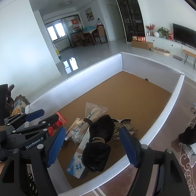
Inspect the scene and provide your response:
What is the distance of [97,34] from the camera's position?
344.2cm

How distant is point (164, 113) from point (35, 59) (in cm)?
195.4

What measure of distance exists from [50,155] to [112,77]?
41.3 centimetres

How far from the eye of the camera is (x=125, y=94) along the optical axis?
336 millimetres

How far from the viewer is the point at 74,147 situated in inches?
8.77

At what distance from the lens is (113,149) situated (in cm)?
20.3

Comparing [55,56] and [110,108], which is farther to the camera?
[55,56]

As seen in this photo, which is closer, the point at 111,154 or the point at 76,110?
the point at 111,154

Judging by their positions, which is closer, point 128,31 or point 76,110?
point 76,110

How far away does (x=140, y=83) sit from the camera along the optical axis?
0.361 metres

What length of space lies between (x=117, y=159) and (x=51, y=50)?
11.397 ft

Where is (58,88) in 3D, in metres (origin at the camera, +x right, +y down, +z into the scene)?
(-0.135, -0.036, 0.302)

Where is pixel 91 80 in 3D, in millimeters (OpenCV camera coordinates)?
(-26, -70, 375)

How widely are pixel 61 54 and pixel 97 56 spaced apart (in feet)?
8.374

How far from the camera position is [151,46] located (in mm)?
2118

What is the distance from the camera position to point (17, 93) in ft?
4.538

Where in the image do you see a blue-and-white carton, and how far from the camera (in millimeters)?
[77,164], 168 millimeters

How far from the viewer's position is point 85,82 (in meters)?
0.360
